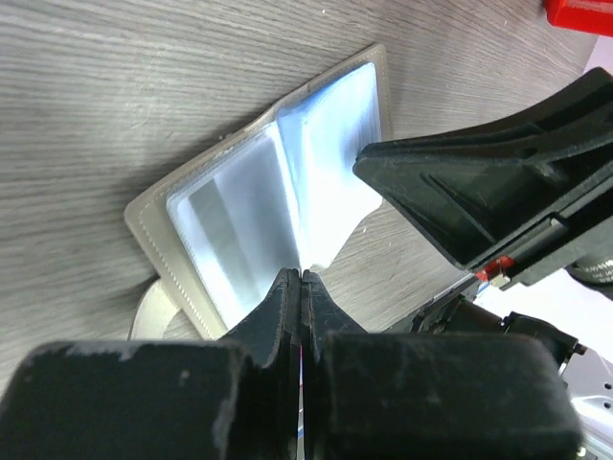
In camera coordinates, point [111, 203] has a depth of 5.2 inches.
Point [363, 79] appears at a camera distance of 7.5 inches.
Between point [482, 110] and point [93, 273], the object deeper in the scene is point [482, 110].
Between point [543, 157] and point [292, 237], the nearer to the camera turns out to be point [543, 157].
